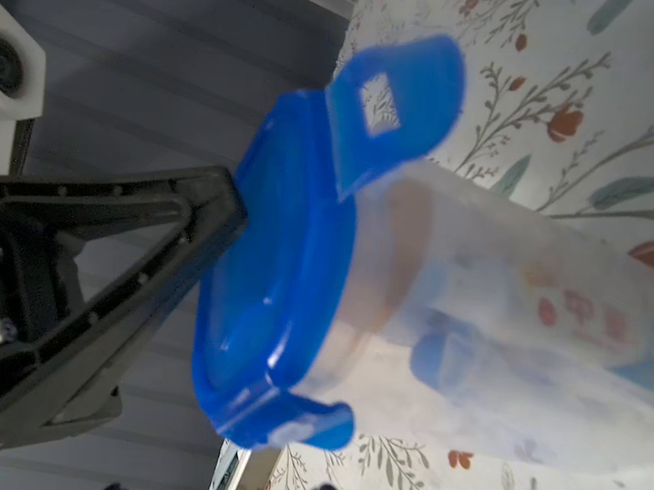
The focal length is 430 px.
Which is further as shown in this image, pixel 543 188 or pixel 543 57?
pixel 543 57

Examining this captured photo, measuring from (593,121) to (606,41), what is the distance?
3.5 cm

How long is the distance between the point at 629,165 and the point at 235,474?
0.329 meters

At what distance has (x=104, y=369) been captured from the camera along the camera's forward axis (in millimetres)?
105

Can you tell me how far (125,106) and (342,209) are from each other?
45.2 centimetres

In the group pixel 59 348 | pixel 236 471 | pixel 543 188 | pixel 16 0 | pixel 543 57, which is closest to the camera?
pixel 59 348

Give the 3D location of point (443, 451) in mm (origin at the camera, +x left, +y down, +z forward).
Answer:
(-55, 97, 231)

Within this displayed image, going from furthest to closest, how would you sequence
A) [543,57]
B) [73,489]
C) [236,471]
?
[73,489], [236,471], [543,57]

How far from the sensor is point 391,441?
0.857 ft

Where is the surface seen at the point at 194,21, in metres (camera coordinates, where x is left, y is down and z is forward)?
(0.153, -0.238, 0.477)

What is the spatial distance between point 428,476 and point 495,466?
0.040m

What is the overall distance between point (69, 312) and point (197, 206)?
0.049 m

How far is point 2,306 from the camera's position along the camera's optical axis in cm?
9.2

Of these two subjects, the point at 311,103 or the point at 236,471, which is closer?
the point at 311,103

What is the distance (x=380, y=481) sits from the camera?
259 millimetres

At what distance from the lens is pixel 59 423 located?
0.343ft

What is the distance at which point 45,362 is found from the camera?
0.293ft

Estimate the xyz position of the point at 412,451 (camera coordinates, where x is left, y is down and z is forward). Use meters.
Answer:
(-0.043, 0.105, 0.247)

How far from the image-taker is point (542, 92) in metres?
0.249

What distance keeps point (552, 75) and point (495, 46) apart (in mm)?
53

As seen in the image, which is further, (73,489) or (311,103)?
(73,489)

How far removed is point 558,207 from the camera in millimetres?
221

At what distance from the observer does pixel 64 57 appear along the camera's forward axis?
0.416m
